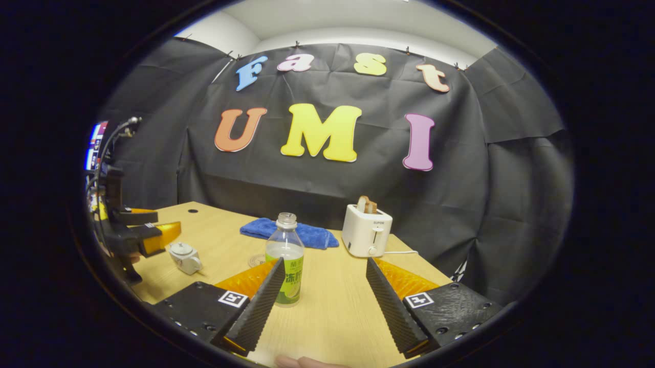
the toaster seen at x=366, y=232 range from camera ... 47.4 cm
viewer distance to the spot at pixel x=393, y=270 ... 10.8 cm
camera depth of the spot at pixel x=370, y=99 ... 73.3 cm
farthest of the spot at pixel x=340, y=288 and the spot at pixel x=280, y=67 ... the spot at pixel x=280, y=67
distance from the spot at pixel x=350, y=166 to the toaster seen at x=366, y=232 ... 36.1 cm
sensor-to-spot at pixel x=385, y=186 distance ... 68.9 cm
camera-to-spot at pixel x=350, y=166 distance ... 72.1 cm
